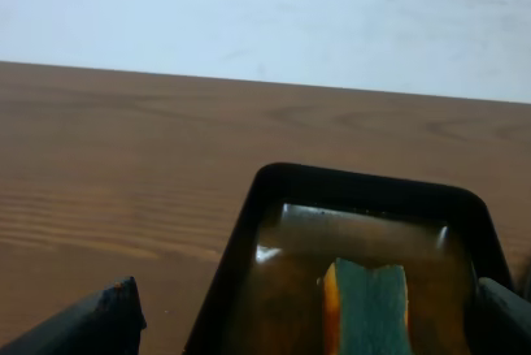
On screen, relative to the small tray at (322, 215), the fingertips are lower.
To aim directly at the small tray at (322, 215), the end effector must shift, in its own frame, down.
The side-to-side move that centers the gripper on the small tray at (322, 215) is 0.6 inches to the right.
